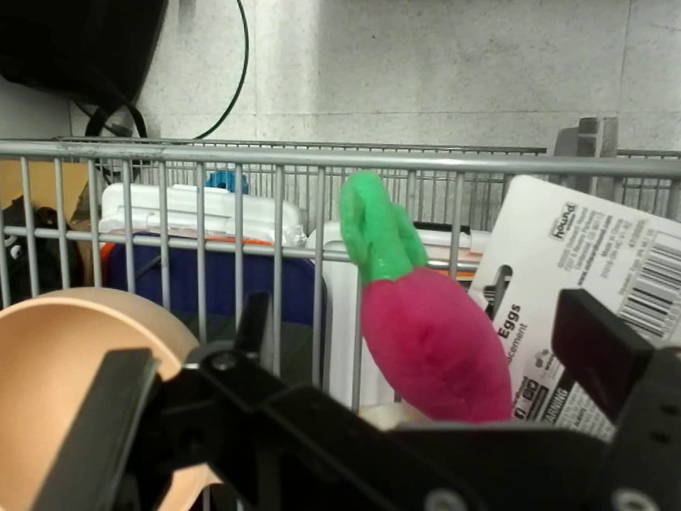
i need the depth for the spot at 378,211
Write numbers in words.

Twenty centimetres.

i need the depth for the spot at 390,255
Write numbers in words.

Twenty centimetres.

i need the depth for the spot at 10,432
Write numbers in words.

Twenty-five centimetres.

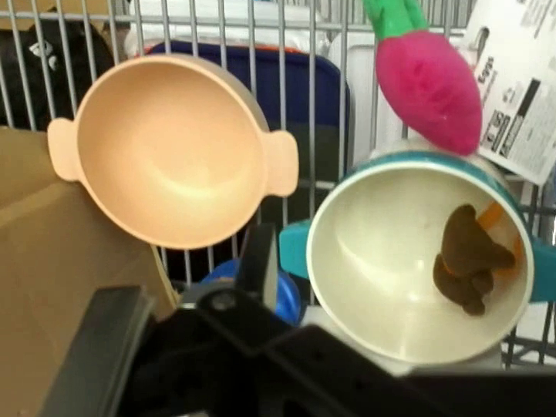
i need the depth for the spot at 18,281
Write numbers in words.

Thirty-four centimetres.

i need the depth for the spot at 20,314
Write numbers in words.

Thirty-four centimetres.

i need the depth for the spot at 187,176
Write numbers in words.

Thirty-nine centimetres.

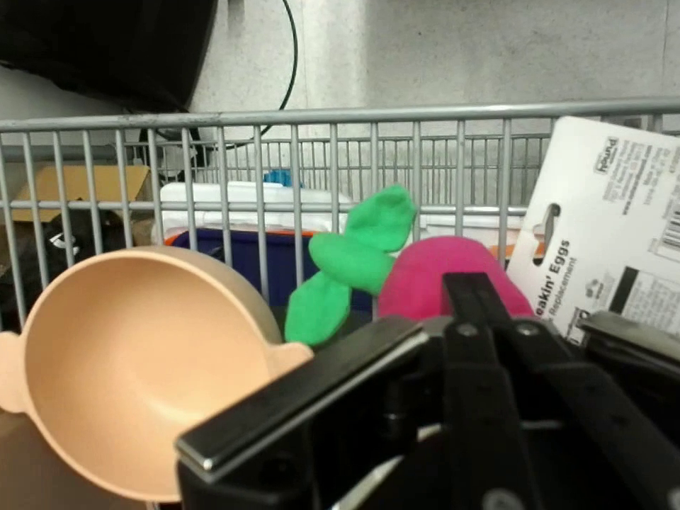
i need the depth for the spot at 190,103
Write numbers in words.

One hundred four centimetres.

i need the depth for the spot at 141,342
Write numbers in words.

Twenty-nine centimetres.

i need the depth for the spot at 213,350
Write numbers in words.

Twenty-eight centimetres.

